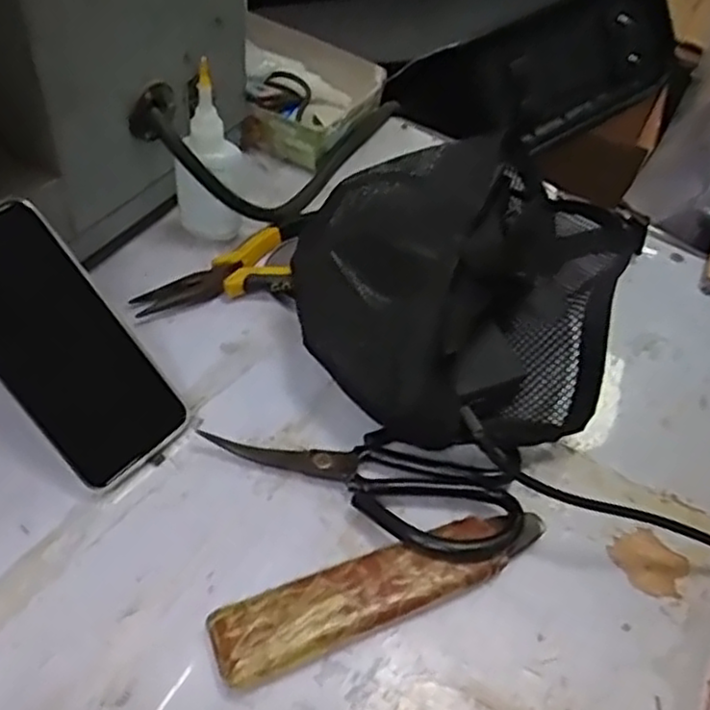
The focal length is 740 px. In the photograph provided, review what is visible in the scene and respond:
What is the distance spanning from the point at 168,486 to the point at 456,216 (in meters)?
0.252

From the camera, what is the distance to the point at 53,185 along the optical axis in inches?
17.85

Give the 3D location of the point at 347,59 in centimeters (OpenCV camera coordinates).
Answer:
(-0.6, -26.0, 64.9)

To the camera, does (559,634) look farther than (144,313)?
No

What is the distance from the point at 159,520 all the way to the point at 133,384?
0.269 feet

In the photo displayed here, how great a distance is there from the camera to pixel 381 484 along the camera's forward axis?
1.395 ft

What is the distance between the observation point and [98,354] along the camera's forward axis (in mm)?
429

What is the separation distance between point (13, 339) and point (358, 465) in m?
0.204

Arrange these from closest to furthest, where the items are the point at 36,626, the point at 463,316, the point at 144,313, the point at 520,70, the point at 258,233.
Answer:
1. the point at 36,626
2. the point at 463,316
3. the point at 144,313
4. the point at 258,233
5. the point at 520,70

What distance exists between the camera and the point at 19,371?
0.403 meters

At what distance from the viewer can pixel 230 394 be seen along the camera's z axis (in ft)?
1.544

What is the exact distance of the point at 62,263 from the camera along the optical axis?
0.427 meters

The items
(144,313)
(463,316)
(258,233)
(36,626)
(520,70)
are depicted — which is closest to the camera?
(36,626)

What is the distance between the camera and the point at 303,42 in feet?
2.185

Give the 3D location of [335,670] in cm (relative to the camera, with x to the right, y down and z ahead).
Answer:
(-1.0, 15.9, 37.2)

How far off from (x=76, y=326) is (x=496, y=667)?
0.296m

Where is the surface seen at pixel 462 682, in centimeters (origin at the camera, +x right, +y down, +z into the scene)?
(5.4, 16.4, 37.1)

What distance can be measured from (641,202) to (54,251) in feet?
2.157

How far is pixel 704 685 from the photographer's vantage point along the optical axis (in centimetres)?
38.3

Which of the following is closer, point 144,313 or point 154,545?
point 154,545

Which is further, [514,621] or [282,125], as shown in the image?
[282,125]

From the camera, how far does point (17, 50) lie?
397mm

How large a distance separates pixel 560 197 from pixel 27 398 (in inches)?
16.94
